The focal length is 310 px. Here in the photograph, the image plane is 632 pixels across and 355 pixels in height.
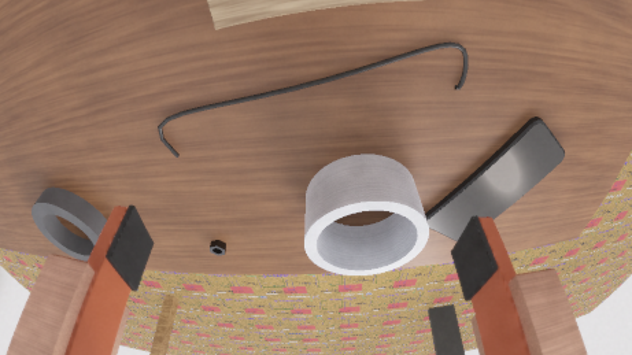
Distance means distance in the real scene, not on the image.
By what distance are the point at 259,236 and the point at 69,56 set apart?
9.19 inches

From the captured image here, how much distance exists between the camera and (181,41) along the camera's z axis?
0.551 ft

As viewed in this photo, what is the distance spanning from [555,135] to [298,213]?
0.794ft

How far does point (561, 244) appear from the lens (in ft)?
6.24

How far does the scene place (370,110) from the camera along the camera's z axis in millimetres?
203

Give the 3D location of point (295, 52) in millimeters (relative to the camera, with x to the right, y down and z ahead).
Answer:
(-12, -75, 176)

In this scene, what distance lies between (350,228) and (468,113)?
0.14 m

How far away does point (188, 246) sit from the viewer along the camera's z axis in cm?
31.2

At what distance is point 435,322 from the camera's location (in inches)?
91.72

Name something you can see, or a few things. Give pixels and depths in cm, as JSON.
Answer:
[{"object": "nut", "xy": [218, 247], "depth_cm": 29.7}, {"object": "phone", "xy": [499, 180], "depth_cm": 23.6}]

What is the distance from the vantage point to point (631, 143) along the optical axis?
214 millimetres

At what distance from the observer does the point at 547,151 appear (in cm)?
21.4

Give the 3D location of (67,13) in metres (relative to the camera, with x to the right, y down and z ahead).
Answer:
(-0.170, -0.112, 0.143)

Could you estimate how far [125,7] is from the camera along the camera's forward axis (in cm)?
14.8

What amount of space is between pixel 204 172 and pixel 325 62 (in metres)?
0.13
